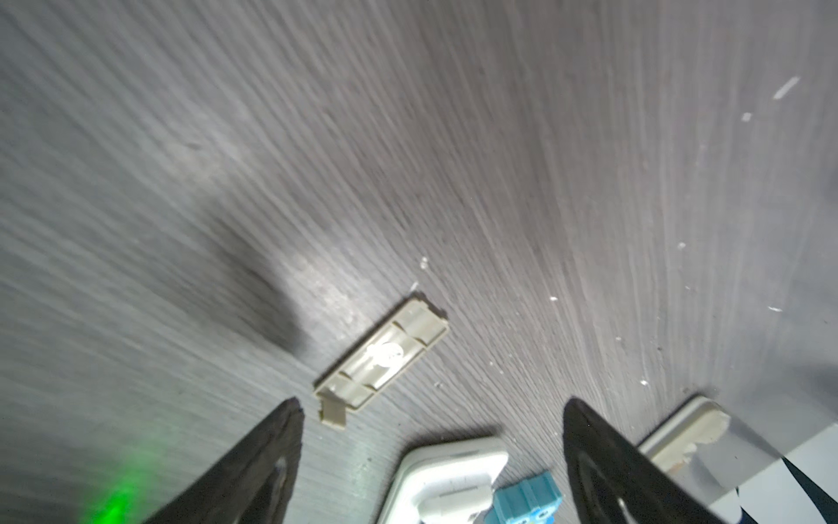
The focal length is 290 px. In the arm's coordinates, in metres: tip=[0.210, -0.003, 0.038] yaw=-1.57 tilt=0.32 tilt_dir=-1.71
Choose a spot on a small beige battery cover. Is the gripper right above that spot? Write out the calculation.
Small beige battery cover: at (408, 333)
Where the gripper would land: (402, 348)
Gap right in the picture ~ 0.002 m
Gap up in the picture ~ 0.006 m
Picture right, in the arm's axes = (cos(yaw), sin(yaw)) = (cos(-1.57), sin(-1.57)) = (0.001, -1.000)
Picture up, in the arm's axes = (-sin(yaw), cos(yaw)) = (1.000, 0.001)
Move = gap right * picture right + gap up * picture up = 0.002 * (0.001, -1.000) + 0.006 * (1.000, 0.001) = (0.006, -0.002) m
New position = tip + move = (0.210, -0.003) + (0.006, -0.002) = (0.216, -0.005) m
Length of the move = sqrt(0.006**2 + (-0.002)**2) = 0.006 m
Lined up (within 0.02 m)? 0.006 < 0.02, so yes
